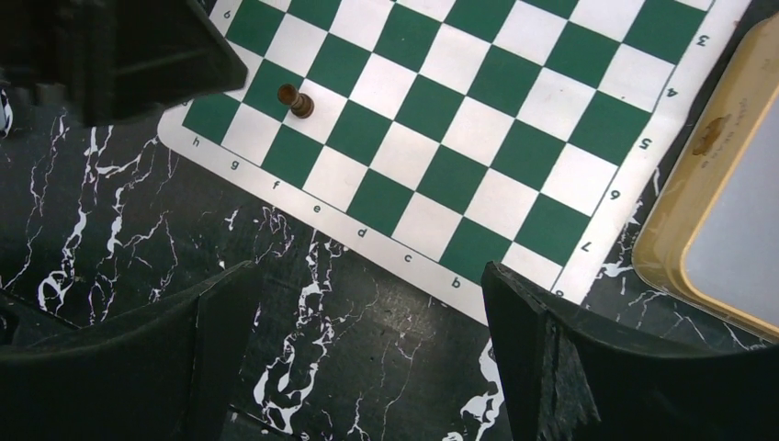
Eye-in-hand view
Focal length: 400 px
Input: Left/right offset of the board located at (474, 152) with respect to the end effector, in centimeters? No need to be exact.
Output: Should be 7 cm right.
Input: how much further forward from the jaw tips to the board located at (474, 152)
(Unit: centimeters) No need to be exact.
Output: Still 13 cm.
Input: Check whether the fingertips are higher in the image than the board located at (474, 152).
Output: No.
